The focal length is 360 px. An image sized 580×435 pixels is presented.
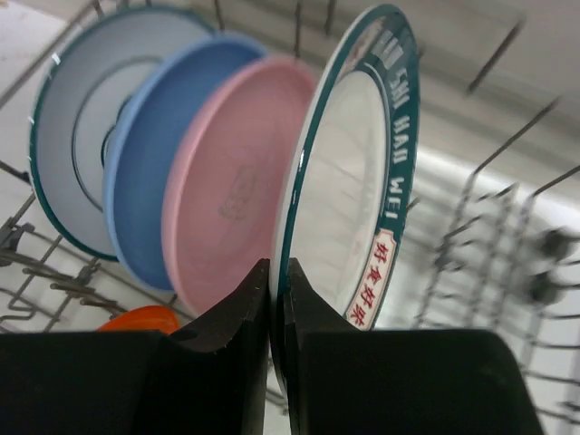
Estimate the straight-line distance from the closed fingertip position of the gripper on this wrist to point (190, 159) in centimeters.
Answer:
7.7

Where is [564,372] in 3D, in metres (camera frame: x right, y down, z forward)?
(0.273, 0.153, 0.355)

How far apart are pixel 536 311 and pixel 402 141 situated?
277mm

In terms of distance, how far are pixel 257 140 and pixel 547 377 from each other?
35.9 cm

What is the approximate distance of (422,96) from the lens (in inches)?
13.39

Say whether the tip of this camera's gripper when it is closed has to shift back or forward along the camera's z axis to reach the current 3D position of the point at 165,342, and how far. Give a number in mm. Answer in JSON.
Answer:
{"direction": "back", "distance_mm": 114}

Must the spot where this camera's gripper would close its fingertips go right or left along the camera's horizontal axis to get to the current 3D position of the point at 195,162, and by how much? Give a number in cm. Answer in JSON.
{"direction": "left", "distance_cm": 4.8}

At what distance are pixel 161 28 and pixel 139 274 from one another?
0.170 m

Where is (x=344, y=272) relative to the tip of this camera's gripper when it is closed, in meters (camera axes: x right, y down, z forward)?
(0.038, 0.013, 0.073)

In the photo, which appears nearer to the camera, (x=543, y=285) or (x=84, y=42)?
(x=84, y=42)

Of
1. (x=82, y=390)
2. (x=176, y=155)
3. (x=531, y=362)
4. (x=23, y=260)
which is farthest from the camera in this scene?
(x=531, y=362)

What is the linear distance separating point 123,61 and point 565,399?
48.8 centimetres

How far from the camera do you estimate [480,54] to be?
10.91 inches

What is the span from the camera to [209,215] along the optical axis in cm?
24.9

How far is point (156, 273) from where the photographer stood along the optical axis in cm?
24.7

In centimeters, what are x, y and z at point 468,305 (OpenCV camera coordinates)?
(18.4, 8.9, 36.8)

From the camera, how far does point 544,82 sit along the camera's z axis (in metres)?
0.273

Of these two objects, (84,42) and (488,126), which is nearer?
(84,42)

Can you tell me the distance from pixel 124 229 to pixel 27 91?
0.359 meters

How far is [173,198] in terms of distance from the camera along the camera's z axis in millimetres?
184

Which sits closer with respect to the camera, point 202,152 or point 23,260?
point 202,152

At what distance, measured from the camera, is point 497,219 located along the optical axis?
1.294 feet

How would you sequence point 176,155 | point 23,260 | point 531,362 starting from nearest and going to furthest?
point 176,155, point 23,260, point 531,362

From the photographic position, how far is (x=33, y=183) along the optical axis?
0.209m

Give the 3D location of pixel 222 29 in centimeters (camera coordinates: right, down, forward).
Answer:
(-7.2, -19.8, 37.0)

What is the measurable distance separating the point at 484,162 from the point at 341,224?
257 mm

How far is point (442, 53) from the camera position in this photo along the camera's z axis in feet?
0.958
